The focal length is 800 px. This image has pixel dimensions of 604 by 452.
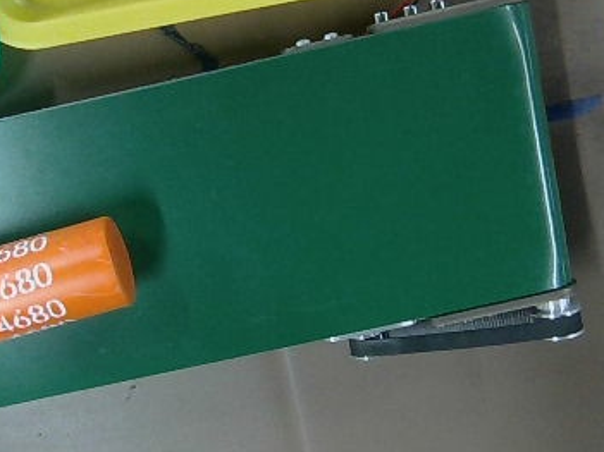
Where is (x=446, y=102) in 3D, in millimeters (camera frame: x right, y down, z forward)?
(72, -62, 403)

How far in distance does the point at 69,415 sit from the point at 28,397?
8.3 cm

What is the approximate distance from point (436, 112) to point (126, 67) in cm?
18.2

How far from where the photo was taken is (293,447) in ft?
1.679

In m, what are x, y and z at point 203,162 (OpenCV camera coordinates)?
(-0.050, -0.032, 0.401)

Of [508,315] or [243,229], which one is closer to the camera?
[243,229]

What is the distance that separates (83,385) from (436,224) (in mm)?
204

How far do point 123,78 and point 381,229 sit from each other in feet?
0.579

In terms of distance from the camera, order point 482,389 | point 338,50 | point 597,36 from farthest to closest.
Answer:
1. point 482,389
2. point 597,36
3. point 338,50

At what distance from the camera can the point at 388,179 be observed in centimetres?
40.9

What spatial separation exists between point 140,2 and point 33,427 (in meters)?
0.271

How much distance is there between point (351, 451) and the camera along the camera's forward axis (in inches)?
20.29

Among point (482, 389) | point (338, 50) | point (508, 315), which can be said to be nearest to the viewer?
point (338, 50)

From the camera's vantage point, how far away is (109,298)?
1.270ft

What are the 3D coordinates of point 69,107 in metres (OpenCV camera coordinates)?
(-0.116, -0.060, 0.391)

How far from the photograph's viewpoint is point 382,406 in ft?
1.678

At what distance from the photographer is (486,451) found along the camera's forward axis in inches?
20.60

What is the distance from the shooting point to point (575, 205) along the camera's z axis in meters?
0.498

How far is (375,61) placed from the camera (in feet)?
1.303

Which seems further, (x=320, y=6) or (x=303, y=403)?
(x=303, y=403)

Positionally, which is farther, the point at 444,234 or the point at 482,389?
the point at 482,389

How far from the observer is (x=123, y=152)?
39.7 cm

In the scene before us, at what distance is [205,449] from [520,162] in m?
0.263
